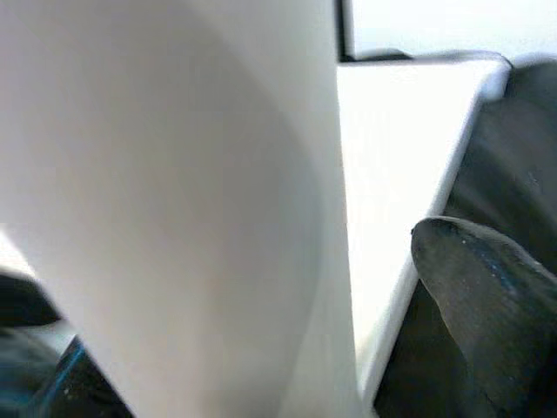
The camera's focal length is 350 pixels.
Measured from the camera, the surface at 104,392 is 2.6 in away.
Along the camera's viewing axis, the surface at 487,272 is 2.7 in out.
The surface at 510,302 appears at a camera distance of 2.5 in.
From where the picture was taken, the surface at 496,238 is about 2.9 in away.
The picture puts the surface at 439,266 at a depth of 3.3 in.
